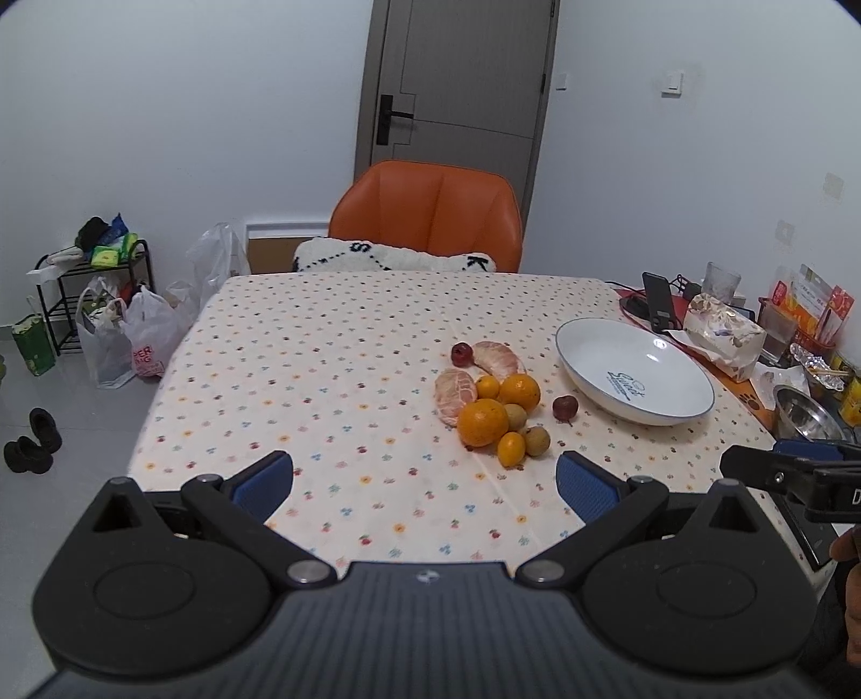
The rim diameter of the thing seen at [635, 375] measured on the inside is 19.3 cm.
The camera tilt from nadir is 59 deg.
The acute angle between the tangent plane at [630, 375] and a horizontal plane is 4 deg.
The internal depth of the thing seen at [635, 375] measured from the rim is 3.3 cm.
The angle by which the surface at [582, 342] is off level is 40 deg.
